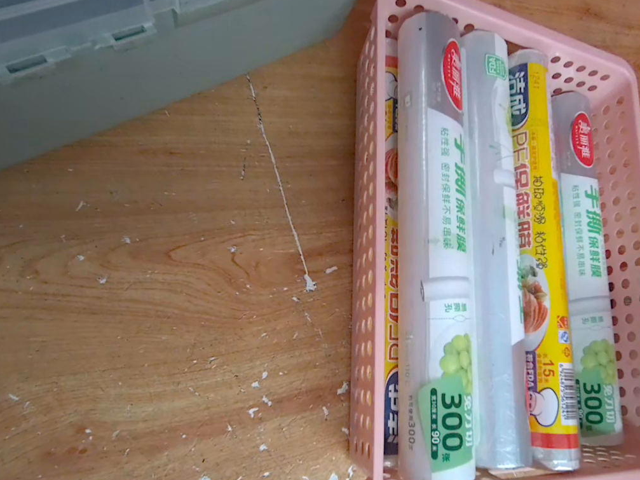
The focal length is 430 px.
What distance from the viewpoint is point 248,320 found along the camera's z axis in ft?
1.020

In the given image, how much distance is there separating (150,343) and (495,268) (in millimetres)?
232

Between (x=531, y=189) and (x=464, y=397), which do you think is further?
(x=531, y=189)

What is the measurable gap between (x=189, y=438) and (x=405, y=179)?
0.213 m

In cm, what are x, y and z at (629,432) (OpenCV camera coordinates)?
(25.8, 15.0, 30.4)

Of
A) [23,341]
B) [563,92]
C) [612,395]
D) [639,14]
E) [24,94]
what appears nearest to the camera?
[24,94]

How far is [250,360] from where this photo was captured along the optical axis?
304mm

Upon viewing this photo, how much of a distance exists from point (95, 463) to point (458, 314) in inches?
9.16

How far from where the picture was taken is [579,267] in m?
0.337

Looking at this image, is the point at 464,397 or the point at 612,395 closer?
the point at 464,397

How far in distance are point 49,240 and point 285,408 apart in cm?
17.6

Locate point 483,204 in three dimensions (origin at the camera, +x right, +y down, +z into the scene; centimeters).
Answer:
(11.8, -2.4, 29.3)

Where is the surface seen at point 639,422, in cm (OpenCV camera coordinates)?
(26.4, 14.1, 30.0)

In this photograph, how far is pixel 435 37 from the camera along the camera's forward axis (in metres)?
0.310

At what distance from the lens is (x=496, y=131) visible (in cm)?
30.8

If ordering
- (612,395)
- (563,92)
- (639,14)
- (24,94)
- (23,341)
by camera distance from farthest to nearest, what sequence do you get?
(639,14) > (563,92) > (612,395) > (23,341) > (24,94)

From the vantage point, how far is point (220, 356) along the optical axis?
301 millimetres

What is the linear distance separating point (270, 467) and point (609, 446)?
0.273m

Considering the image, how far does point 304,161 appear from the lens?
1.159 feet

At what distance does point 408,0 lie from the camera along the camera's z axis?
32.8 cm

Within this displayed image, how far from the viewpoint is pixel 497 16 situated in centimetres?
33.2

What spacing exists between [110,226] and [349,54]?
0.230m

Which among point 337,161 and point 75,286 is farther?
point 337,161
